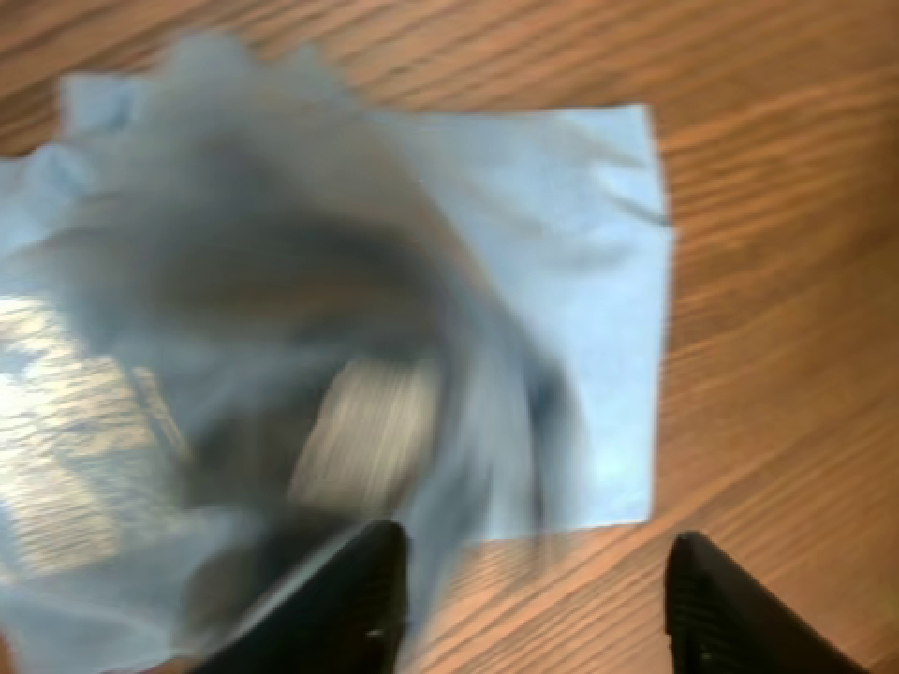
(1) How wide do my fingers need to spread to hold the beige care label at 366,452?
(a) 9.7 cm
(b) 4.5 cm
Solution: b
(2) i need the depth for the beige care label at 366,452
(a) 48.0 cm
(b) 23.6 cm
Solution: b
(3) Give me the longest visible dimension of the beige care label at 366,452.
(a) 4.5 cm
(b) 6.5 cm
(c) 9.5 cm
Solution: b
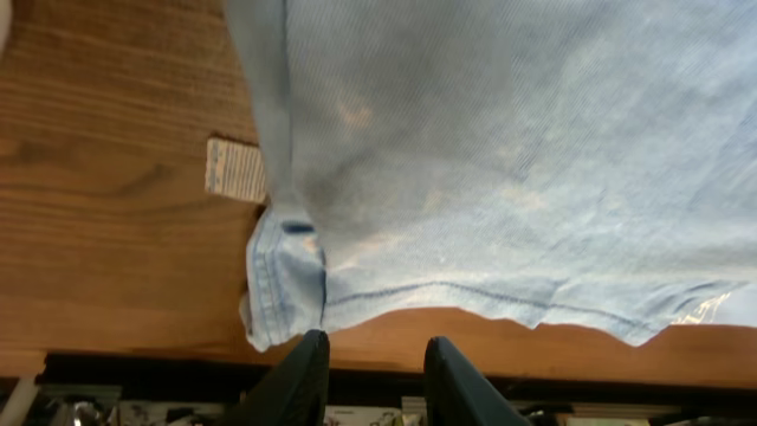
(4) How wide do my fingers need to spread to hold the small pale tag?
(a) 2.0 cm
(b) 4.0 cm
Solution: a
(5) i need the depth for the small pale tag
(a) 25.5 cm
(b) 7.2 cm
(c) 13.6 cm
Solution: c
